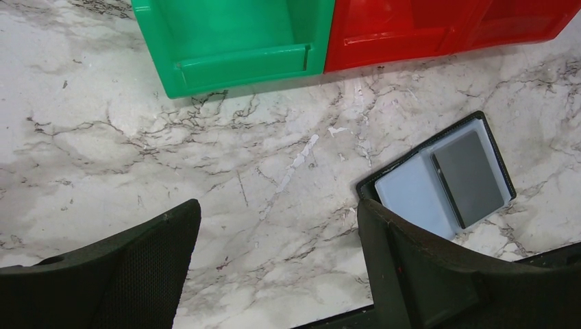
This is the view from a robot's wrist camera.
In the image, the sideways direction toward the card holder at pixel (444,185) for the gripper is right.
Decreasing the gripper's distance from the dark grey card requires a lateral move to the right.
